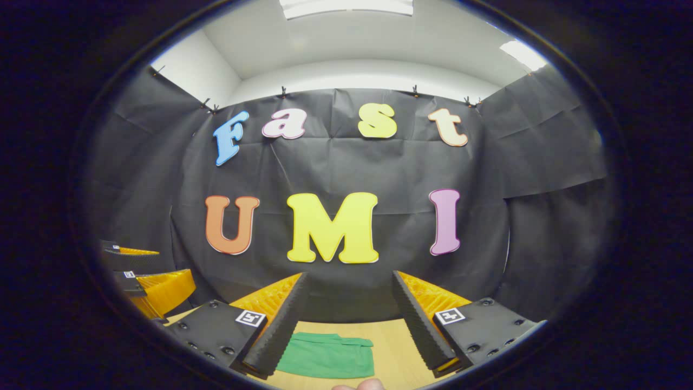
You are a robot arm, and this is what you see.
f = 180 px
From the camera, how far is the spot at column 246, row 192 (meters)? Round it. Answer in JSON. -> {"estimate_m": 0.63}
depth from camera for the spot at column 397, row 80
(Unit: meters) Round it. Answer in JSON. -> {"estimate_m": 0.89}
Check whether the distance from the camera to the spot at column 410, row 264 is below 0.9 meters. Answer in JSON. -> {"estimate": true}
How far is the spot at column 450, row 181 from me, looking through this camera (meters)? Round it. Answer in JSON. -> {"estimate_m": 0.68}
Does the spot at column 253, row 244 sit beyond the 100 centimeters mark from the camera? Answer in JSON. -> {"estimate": false}
